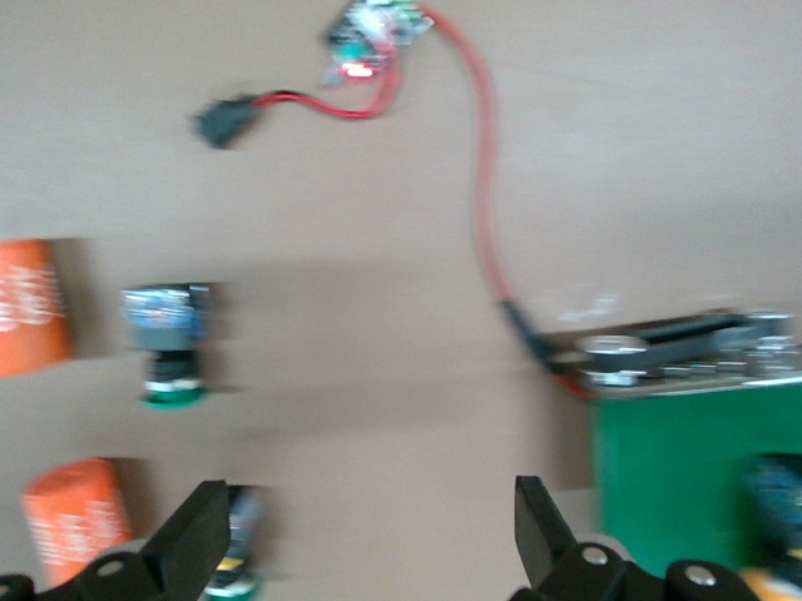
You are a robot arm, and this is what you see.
If the orange cylinder at (x=34, y=328) had to be moved to sit on the centre marker, should it go right or left?
right
If a scanner read the photo column by column starting from the right, which would it reach first: the orange cylinder at (x=34, y=328) or the black connector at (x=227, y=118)?
the black connector
Cutting the print down the middle and keeping only the left piece, would you still have most of the black connector?
yes
